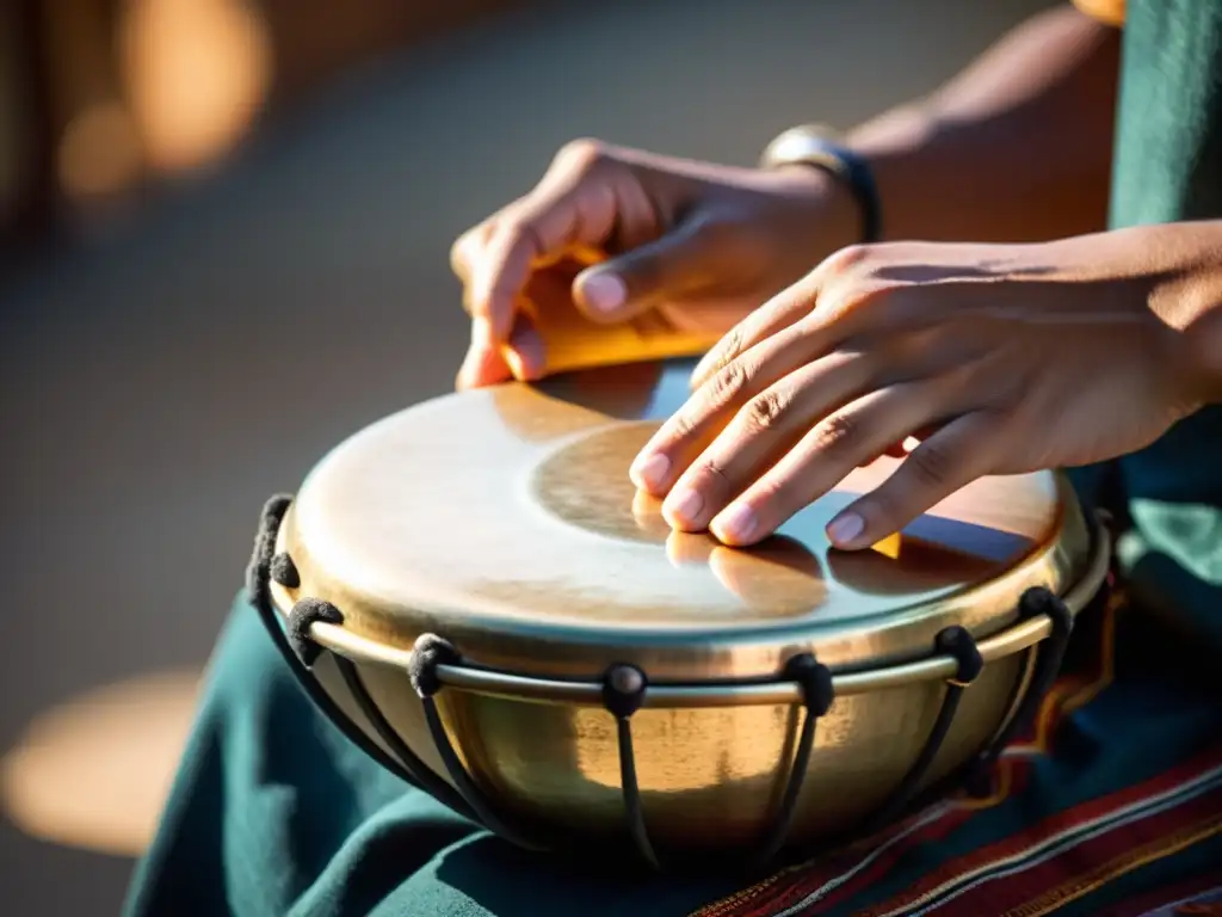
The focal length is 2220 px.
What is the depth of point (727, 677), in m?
0.638
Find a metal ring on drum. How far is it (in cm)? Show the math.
Pixel: (659, 629)
Edge pixels: (250, 580), (1056, 672)
Apparent size = √((1056 - 250)² + (672 - 580)²) = 811 px
Physical size ≈ 24.8 cm
Distance from the camera = focal length · physical size / apparent size = 2220 · 24.8 / 811 = 67.9 cm
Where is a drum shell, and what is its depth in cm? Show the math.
Pixel: (690, 755)
Edge pixels: (343, 711), (973, 755)
Apparent size = √((973 - 343)² + (755 - 711)²) = 632 px
Physical size ≈ 19.1 cm
Distance from the camera = focal length · physical size / apparent size = 2220 · 19.1 / 632 = 67.1 cm
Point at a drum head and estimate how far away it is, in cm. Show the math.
Pixel: (608, 557)
Edge pixels: (290, 514), (1066, 580)
Apparent size = √((1066 - 290)² + (580 - 514)²) = 779 px
Physical size ≈ 24.2 cm
Distance from the camera = focal length · physical size / apparent size = 2220 · 24.2 / 779 = 69.0 cm
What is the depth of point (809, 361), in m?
0.708
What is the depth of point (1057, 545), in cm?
69.8
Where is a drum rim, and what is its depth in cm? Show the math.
Pixel: (729, 689)
Edge pixels: (284, 615), (1103, 584)
Apparent size = √((1103 - 284)² + (615 - 584)²) = 820 px
Physical size ≈ 23.9 cm
Distance from the camera = focal length · physical size / apparent size = 2220 · 23.9 / 820 = 64.7 cm
